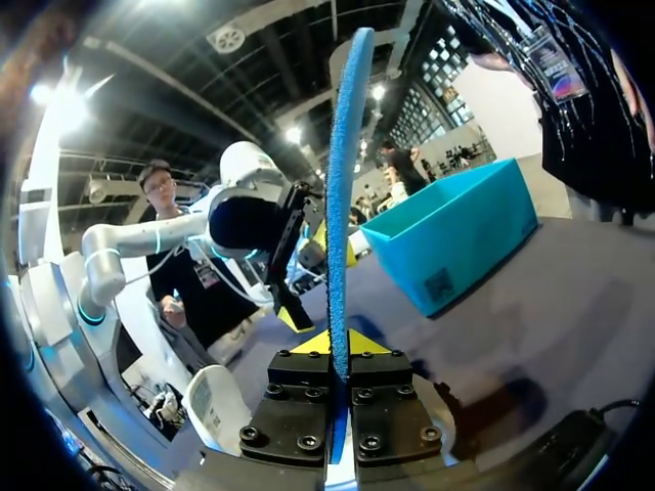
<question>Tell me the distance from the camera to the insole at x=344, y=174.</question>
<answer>Its depth is about 0.064 m.</answer>
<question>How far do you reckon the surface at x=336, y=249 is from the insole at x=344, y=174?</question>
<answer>approx 0.024 m</answer>
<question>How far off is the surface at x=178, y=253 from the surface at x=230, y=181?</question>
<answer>They're about 0.745 m apart.</answer>
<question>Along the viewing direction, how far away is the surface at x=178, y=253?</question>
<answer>The depth is 0.754 m.</answer>
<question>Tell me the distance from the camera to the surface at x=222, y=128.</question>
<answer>4.606 m, roughly.</answer>
